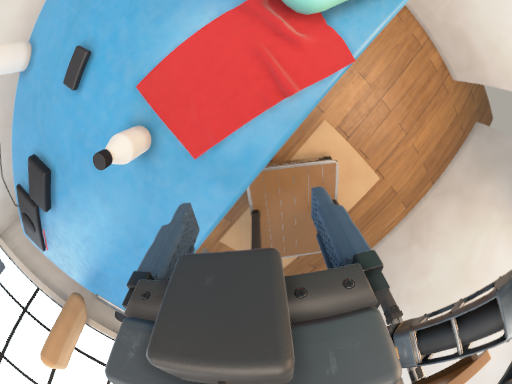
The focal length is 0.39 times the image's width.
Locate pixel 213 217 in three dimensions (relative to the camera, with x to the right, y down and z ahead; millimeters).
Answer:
(-128, 77, 587)

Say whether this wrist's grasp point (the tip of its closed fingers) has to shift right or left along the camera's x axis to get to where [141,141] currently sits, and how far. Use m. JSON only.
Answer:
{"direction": "left", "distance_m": 0.273}

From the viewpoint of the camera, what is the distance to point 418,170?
50.46 inches

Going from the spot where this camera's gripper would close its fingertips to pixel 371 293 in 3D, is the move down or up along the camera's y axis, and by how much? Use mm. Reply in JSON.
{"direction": "down", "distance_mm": 20}

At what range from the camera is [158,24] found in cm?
32.5

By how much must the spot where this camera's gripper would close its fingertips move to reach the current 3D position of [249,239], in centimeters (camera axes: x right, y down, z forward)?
(-4.9, 36.5, 140.3)

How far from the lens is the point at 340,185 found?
1341 millimetres

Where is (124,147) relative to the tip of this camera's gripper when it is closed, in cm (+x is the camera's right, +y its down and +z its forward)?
(-28.2, -11.1, 20.3)

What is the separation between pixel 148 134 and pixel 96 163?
0.569 feet

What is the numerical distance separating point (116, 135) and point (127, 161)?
66mm

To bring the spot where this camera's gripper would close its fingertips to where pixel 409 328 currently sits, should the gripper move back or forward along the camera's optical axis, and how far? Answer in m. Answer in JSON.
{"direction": "forward", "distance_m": 0.045}

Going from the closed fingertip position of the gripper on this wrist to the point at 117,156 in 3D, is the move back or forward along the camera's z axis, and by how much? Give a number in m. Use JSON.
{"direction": "forward", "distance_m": 0.190}

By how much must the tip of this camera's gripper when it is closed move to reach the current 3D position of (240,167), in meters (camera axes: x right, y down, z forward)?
(-0.037, -0.078, 0.356)

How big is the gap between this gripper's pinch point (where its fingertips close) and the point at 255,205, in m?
1.094

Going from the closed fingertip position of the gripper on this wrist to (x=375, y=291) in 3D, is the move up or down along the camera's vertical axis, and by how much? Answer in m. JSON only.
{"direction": "down", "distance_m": 0.026}

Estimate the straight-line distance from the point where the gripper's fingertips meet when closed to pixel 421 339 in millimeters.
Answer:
348

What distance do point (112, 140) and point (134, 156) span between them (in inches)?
2.70

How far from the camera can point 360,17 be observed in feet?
1.034

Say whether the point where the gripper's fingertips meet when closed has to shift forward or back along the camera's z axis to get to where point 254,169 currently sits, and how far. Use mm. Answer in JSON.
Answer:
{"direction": "forward", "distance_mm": 359}

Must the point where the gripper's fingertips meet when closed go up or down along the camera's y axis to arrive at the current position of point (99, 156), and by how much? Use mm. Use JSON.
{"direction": "up", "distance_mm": 84}
